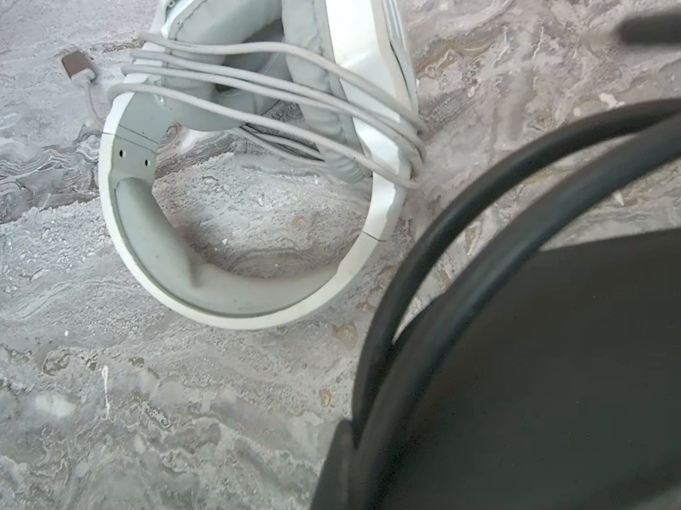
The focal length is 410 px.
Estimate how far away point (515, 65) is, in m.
0.260
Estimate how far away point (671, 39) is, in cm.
24.3
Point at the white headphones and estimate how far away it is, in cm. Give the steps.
Pixel: (247, 1)
Edges: (160, 1), (398, 215)
Apparent size = √((398 − 160)² + (215 − 1)²) = 320 px
Real size ≈ 16.6 cm
Distance from the camera = focal length × real size ÷ apparent size = 410 × 16.6 ÷ 320 = 21.3 cm
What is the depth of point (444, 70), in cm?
27.1
